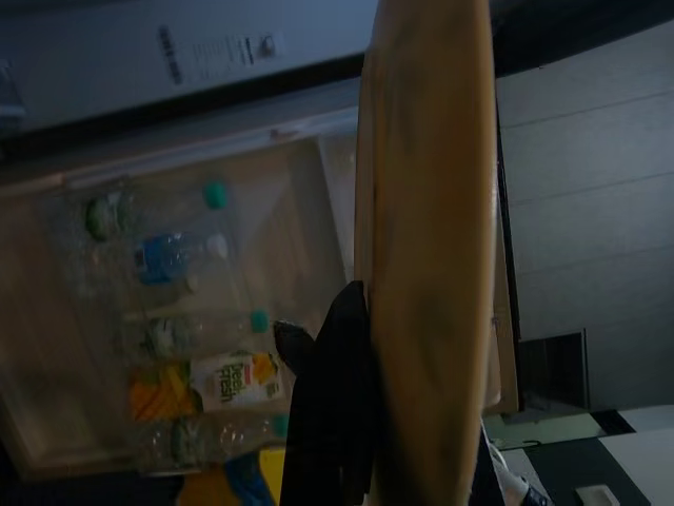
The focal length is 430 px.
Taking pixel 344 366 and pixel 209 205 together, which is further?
pixel 209 205

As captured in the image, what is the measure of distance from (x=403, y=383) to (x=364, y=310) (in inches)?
0.87

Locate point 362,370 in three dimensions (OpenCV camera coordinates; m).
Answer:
(0.004, 0.020, 0.071)

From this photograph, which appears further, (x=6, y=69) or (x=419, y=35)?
(x=6, y=69)

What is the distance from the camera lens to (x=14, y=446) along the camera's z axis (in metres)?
0.631

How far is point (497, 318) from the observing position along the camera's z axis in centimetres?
56.7

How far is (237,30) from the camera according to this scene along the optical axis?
0.518 metres

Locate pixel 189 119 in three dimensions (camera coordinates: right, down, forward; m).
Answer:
(-0.193, -0.165, 0.538)

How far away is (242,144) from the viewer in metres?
0.525

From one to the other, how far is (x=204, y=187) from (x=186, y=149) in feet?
0.188

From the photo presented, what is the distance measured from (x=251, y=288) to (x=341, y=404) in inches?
19.53

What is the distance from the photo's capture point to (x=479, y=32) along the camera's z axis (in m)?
0.053

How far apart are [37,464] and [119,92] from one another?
565 mm

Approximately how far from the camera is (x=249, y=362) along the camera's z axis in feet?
1.807

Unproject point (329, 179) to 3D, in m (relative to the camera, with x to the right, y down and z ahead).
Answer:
(-0.014, -0.087, 0.526)

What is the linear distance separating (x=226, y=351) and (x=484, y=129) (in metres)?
0.538

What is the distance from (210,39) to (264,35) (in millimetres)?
68

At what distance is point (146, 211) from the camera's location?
510mm

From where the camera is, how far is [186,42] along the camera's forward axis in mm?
520

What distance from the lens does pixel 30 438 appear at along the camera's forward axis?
631mm

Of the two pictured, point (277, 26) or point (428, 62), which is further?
point (277, 26)
